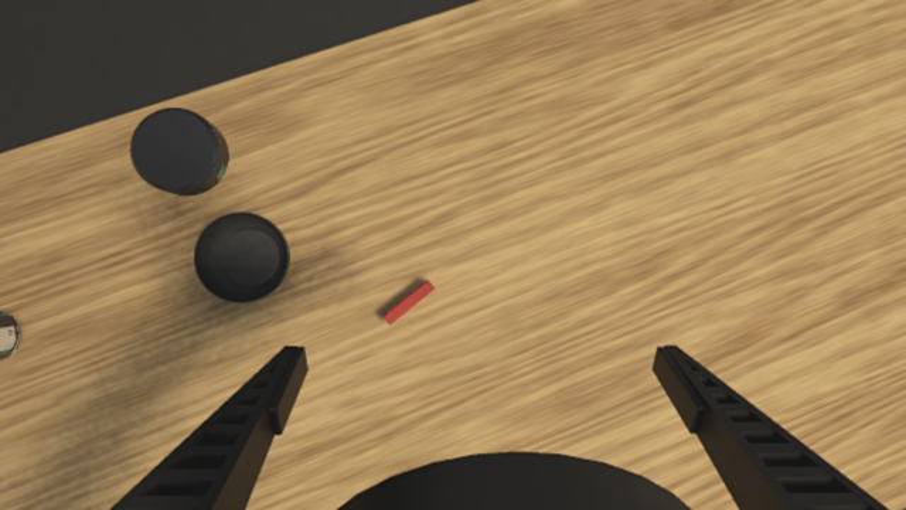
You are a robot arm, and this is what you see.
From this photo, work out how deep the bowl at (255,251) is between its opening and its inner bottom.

2.9 cm

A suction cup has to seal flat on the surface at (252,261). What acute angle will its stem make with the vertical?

0°

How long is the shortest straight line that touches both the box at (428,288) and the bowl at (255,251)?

10.7 cm

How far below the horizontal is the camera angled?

85°

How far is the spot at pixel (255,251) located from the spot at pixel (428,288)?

18.8 cm

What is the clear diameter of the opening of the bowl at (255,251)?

8.9 cm

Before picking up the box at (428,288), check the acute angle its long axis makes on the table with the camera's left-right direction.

39°

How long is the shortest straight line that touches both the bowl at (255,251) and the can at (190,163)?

3.8 cm

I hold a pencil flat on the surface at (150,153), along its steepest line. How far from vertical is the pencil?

90°

